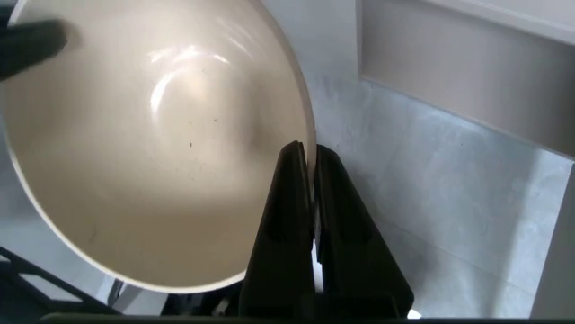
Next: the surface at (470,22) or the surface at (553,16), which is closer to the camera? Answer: surface at (553,16)
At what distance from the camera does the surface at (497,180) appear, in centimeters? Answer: 60.6
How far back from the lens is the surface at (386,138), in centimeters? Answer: 66.5
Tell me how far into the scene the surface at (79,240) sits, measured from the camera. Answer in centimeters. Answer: 15.0
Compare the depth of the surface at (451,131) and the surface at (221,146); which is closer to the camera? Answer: surface at (221,146)
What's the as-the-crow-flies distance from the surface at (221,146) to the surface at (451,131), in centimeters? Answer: 59.8
